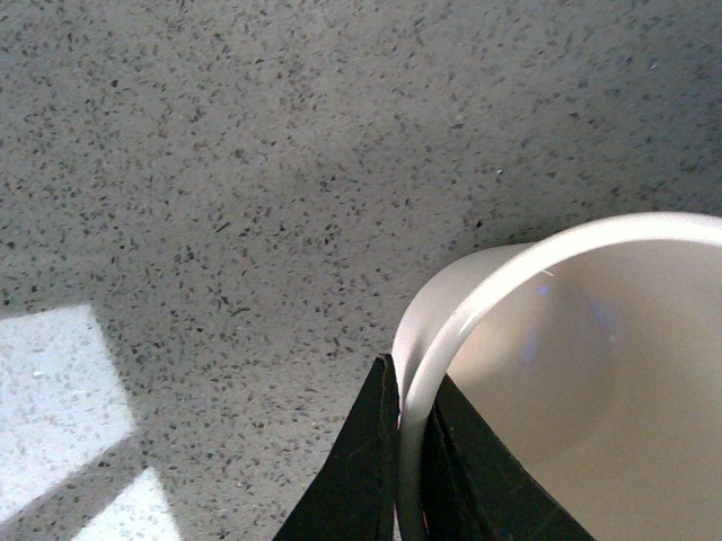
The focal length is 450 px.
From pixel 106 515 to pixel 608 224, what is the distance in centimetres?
19.1

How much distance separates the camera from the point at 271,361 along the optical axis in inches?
6.44

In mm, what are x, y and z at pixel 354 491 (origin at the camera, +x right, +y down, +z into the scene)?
(-1, 30, 62)

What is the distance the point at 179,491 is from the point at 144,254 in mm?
89

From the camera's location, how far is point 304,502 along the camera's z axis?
0.198ft

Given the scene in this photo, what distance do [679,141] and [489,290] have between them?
5.46 inches

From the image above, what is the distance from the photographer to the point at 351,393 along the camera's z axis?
164mm

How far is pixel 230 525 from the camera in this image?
0.542 feet

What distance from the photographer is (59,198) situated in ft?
0.54

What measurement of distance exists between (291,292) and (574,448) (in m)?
0.11

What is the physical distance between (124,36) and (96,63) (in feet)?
0.05

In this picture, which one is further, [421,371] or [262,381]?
[262,381]

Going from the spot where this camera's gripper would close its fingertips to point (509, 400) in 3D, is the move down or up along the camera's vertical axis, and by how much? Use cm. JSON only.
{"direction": "down", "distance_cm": 2.4}

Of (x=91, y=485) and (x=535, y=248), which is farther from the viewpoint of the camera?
(x=91, y=485)

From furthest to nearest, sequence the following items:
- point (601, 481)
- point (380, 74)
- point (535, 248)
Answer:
1. point (380, 74)
2. point (601, 481)
3. point (535, 248)

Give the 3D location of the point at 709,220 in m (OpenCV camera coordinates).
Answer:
(0.057, -0.009, 0.073)

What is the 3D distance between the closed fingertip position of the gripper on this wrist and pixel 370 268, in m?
0.07

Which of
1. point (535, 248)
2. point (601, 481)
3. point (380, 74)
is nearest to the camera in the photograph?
point (535, 248)

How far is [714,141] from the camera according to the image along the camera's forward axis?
162mm

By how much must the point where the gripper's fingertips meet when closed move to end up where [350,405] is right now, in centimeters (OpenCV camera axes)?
(-1.3, 2.5, 6.3)

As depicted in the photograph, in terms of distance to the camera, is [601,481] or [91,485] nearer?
[601,481]

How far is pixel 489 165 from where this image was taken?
162mm

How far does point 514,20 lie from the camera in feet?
0.53

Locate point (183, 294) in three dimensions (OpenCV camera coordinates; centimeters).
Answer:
(-6.4, 0.6, 16.3)

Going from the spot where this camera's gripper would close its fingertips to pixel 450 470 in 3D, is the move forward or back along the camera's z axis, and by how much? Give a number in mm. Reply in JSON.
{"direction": "back", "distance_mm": 35}

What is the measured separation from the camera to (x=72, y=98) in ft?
0.55

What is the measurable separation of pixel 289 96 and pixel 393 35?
4.4cm
